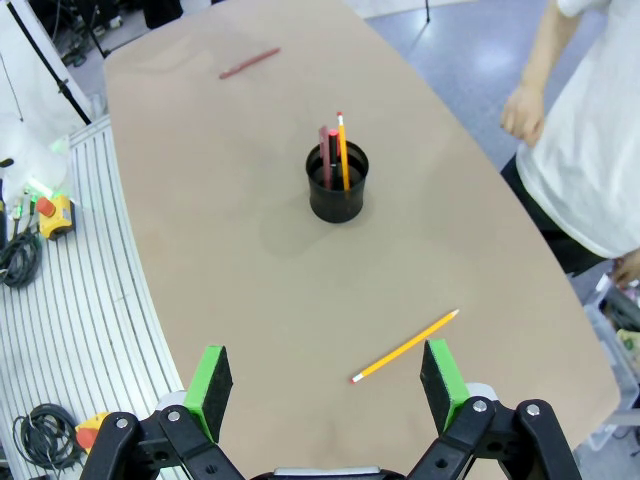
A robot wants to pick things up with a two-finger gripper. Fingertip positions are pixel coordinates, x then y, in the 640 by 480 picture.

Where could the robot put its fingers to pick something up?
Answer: [[305, 197], [369, 195]]

